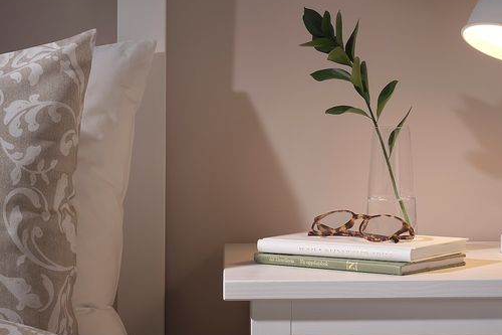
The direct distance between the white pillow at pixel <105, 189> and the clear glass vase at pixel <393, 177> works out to 0.29 m.
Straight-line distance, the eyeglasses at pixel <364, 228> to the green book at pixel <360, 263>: 0.09 m.
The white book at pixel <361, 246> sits 1.33 m from the camera.
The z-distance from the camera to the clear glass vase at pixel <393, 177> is 1.43 m.
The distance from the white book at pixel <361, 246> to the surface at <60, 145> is 0.30 m.
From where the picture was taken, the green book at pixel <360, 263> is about 1.32 m away.
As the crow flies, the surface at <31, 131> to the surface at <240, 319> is 0.40 m.
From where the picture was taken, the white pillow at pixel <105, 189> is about 1.40 m away.
